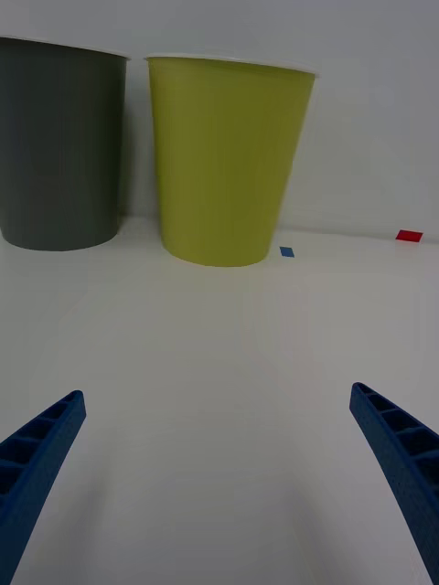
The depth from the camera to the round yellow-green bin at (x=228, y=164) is 0.400 m.
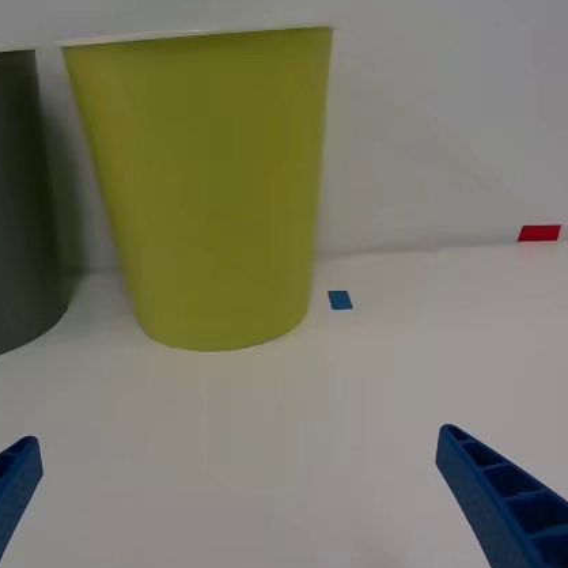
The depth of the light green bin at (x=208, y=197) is 0.360 m.
